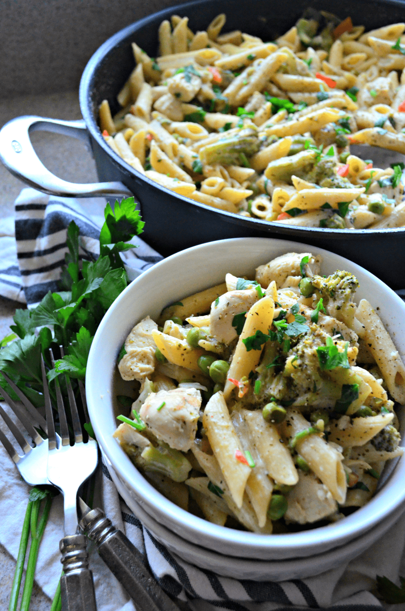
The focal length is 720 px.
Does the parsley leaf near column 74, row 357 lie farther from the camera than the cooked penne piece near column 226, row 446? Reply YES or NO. YES
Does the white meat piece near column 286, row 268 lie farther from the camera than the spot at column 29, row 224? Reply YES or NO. NO
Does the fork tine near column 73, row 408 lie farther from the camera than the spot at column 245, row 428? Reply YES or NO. YES
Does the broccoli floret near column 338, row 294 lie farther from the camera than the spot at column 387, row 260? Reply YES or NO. NO
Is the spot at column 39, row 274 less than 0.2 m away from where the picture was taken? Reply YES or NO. NO
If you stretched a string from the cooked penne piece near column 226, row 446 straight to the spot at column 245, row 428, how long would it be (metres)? Around 0.014 m
